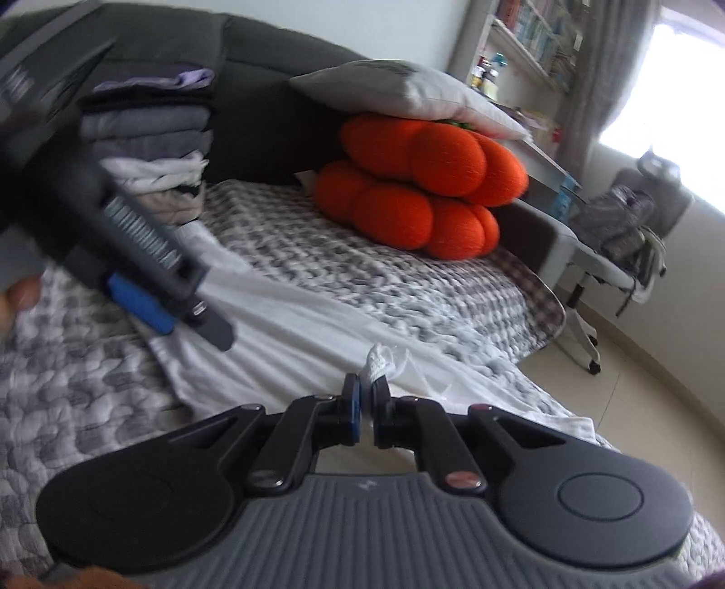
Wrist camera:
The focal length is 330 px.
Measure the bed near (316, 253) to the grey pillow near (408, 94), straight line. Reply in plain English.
Straight-line distance, the bed near (316, 253) to the grey pillow near (408, 94): 268 mm.
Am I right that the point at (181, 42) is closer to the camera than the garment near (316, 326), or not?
No.
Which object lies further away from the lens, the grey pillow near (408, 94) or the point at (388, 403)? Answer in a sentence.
Of the two, the grey pillow near (408, 94) and the point at (388, 403), the farther is the grey pillow near (408, 94).
